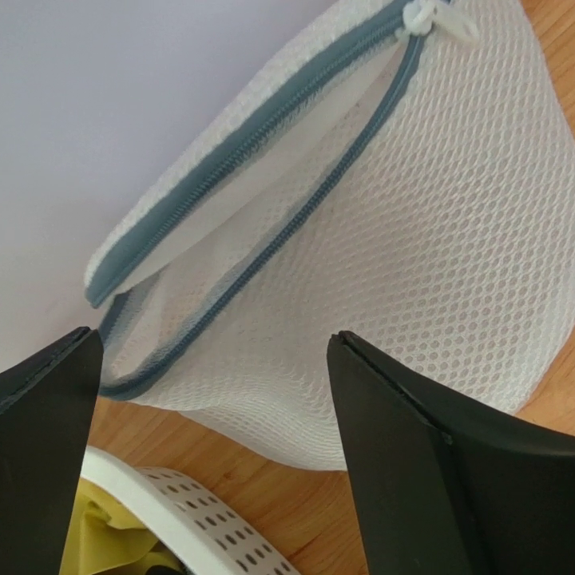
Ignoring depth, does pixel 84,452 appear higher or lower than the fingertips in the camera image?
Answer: lower
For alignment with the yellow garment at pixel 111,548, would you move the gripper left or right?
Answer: left
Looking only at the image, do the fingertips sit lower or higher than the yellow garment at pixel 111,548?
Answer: higher
